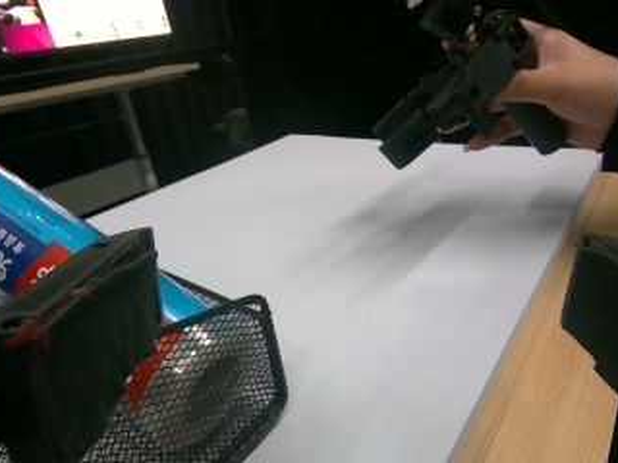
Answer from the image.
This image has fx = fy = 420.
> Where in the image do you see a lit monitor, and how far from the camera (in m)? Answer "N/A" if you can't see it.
x=58, y=20, 1.534 metres
